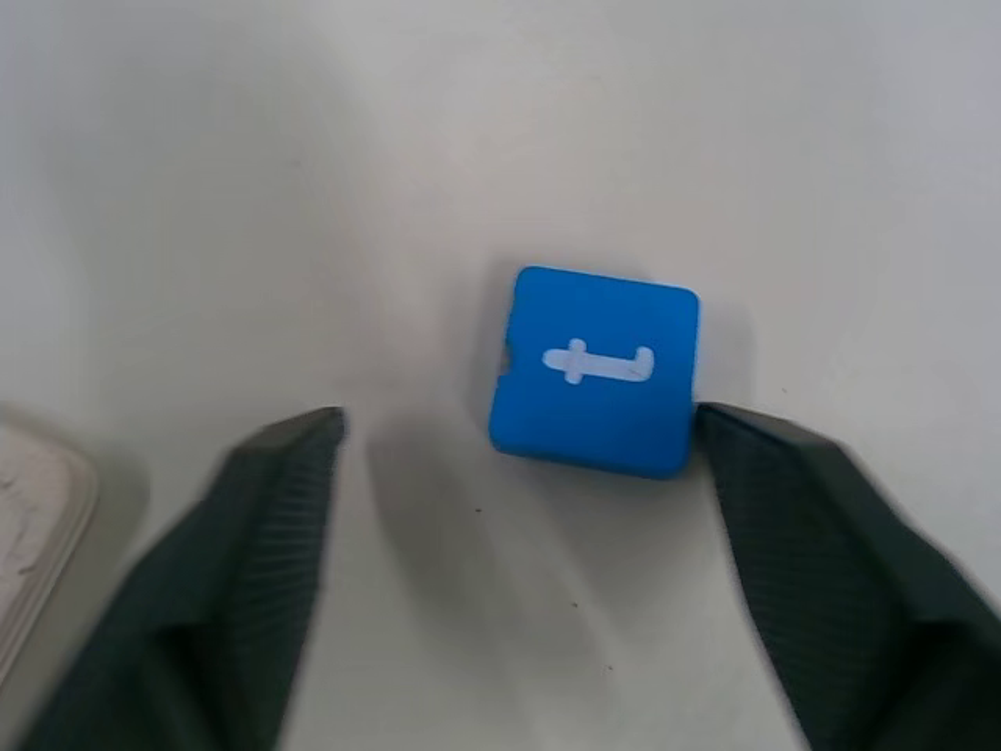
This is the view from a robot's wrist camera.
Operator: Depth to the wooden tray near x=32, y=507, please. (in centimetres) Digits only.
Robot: 10
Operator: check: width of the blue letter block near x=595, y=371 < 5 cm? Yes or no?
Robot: Yes.
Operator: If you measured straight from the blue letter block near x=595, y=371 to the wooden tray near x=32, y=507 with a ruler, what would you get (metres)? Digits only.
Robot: 0.10
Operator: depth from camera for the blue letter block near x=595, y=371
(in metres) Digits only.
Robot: 0.10
